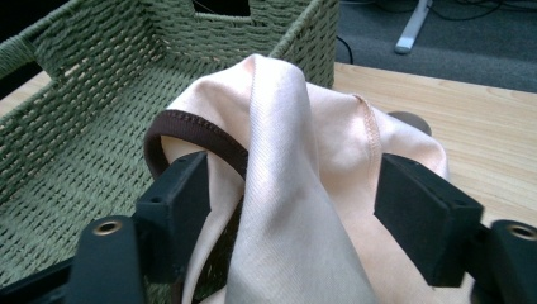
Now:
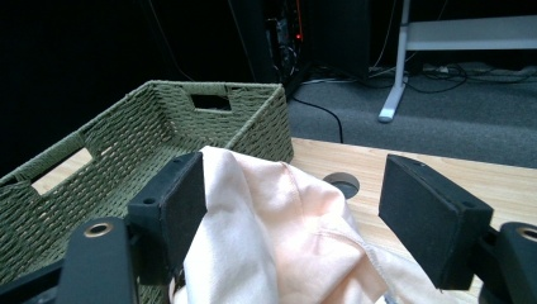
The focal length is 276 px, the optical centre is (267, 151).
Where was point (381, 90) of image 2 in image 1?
[400, 15]
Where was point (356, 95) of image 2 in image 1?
[371, 20]
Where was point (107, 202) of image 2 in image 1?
[81, 140]
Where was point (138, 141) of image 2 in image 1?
[118, 58]
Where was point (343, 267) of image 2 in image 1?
hidden
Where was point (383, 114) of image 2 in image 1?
[400, 44]
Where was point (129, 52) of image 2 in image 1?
out of view
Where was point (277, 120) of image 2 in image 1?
[326, 30]
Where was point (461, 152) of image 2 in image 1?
hidden
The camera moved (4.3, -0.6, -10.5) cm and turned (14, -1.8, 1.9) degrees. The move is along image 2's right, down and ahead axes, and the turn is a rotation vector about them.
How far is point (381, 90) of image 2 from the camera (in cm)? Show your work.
Match in image 1: (400, 15)
Lens distortion: small
Corrected for the turn = (400, 15) rotated by (-14, 1.8, -1.9) degrees = (396, 86)
Shift in x = 396 - 381 = 15 px
Pixels from centre = 396 - 267 = 129 px
Depth = (focal length × move right - pixels from centre × move ahead) / shift = (276 × 4.3 - 129 × (-10.5)) / 15 = (1186.8 - (-1354.5)) / 15 = 2541.3 / 15 = 169.4 cm
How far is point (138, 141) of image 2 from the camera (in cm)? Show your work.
Match in image 1: (118, 58)
Lens distortion: small
Corrected for the turn = (118, 58) rotated by (-14, 1.8, -1.9) degrees = (134, 134)
Shift in y = 134 - 141 = -7 px, too small to triangulate
Depth ≈ 46.4 cm
